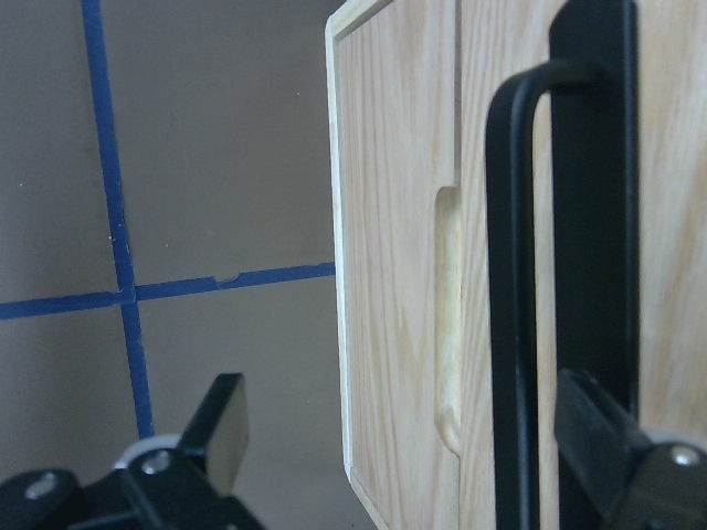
I need the distance between the fingertips and the long black metal bar handle. Answer in metres.

0.083 m, roughly.

